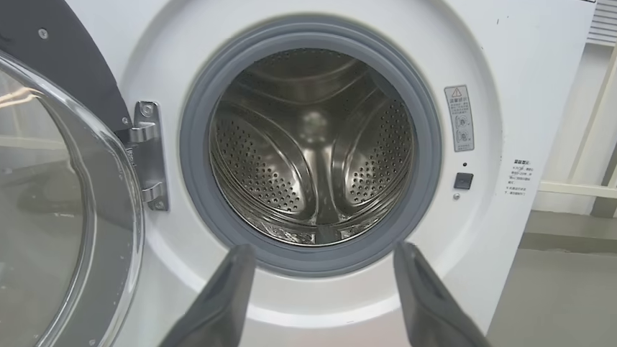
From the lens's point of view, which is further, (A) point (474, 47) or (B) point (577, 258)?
(B) point (577, 258)

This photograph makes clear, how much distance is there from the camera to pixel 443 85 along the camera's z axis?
40.8 cm

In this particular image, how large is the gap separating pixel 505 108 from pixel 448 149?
78 millimetres

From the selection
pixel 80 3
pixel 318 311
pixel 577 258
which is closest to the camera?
pixel 80 3

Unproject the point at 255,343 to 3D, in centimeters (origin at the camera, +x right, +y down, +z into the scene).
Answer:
(-7.9, 25.7, 51.2)

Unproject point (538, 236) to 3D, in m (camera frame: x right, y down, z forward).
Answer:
(0.873, 0.240, 1.270)

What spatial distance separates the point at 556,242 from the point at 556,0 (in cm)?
120.0

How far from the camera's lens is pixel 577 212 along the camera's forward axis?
57.46 inches

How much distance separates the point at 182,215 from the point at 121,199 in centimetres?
17.2

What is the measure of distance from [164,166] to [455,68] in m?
0.37

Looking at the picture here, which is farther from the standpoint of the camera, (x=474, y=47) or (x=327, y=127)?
(x=327, y=127)

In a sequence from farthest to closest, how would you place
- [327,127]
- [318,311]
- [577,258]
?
[577,258], [327,127], [318,311]

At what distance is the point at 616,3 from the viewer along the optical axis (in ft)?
3.84

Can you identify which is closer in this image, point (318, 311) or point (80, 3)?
point (80, 3)

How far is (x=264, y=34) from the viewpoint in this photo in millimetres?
389

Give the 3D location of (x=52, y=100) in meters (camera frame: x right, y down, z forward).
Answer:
(-0.186, -0.053, 0.262)

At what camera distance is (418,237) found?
471 millimetres

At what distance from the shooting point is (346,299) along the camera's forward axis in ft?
1.66

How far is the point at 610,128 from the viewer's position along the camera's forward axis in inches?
51.08

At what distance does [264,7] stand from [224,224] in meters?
0.27

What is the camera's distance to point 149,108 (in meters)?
0.42

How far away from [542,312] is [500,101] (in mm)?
784

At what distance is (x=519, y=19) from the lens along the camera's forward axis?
0.37 m
